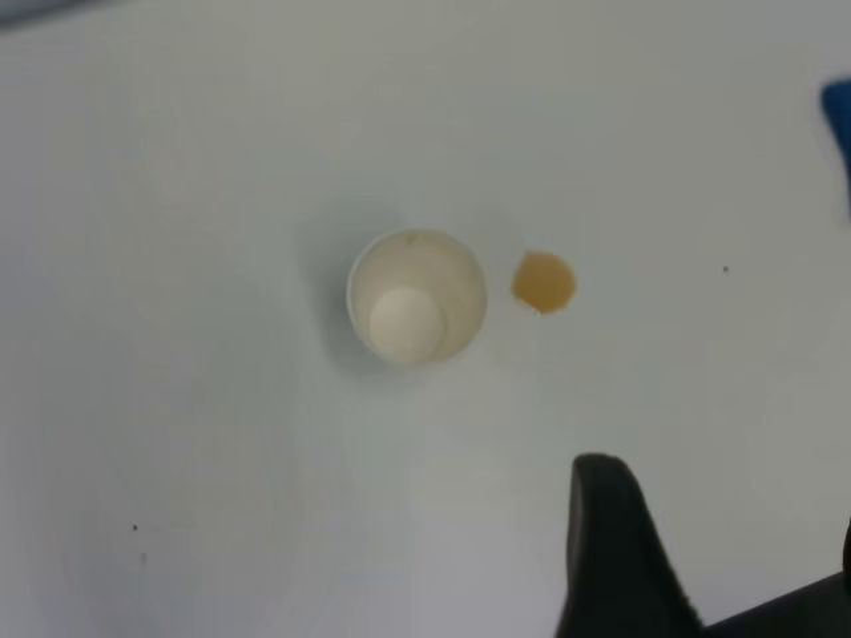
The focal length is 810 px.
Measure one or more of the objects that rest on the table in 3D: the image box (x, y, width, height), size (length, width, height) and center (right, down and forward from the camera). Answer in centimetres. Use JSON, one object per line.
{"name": "white paper cup", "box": [347, 229, 140, 137], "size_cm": [9.1, 8.2, 8.3], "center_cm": [-0.9, -1.3, 58.0]}

